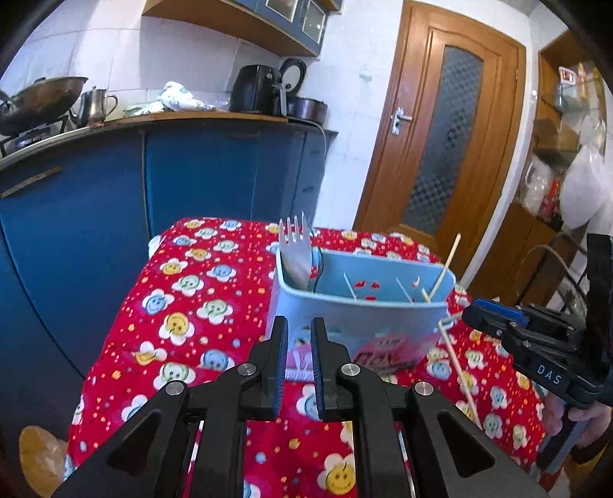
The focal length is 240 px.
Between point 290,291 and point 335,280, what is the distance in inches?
3.17

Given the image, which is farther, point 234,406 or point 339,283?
point 339,283

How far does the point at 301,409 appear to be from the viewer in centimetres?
18.2

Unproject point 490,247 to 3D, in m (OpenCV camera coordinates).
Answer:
(1.160, -0.091, 1.111)

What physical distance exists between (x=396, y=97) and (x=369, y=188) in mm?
628

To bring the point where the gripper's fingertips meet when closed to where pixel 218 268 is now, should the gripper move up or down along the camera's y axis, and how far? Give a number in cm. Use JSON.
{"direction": "up", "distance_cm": 2.6}

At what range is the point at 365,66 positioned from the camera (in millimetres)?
1057

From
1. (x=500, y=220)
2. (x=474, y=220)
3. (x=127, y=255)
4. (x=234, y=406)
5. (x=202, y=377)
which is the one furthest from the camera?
(x=474, y=220)

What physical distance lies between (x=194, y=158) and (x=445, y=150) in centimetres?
132.7

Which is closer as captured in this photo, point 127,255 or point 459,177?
point 127,255

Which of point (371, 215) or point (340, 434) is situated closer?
point (340, 434)

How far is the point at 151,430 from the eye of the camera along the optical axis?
49 millimetres

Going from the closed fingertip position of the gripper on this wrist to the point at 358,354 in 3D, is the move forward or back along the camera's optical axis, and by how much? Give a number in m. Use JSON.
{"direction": "forward", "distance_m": 0.057}

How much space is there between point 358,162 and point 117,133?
4.440 ft

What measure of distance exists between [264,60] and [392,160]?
105.9cm

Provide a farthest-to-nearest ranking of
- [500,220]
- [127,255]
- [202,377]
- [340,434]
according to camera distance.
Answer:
[500,220]
[127,255]
[202,377]
[340,434]

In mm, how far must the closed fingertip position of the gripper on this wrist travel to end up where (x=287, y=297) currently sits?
29

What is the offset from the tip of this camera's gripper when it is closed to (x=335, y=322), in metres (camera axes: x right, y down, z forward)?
(0.024, 0.008, 0.035)

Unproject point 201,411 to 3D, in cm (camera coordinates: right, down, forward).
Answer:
(-3.4, 5.1, 6.3)

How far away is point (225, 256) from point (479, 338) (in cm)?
44.9

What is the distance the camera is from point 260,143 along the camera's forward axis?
2.616 feet

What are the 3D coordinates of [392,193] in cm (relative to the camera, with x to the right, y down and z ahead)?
(56.7, -43.3, 136.1)

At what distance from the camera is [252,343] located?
0.815ft

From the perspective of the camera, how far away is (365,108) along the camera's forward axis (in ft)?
3.957

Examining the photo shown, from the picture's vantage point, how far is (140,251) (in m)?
0.520

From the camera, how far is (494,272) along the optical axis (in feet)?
3.433

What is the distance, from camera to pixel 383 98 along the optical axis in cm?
112.3
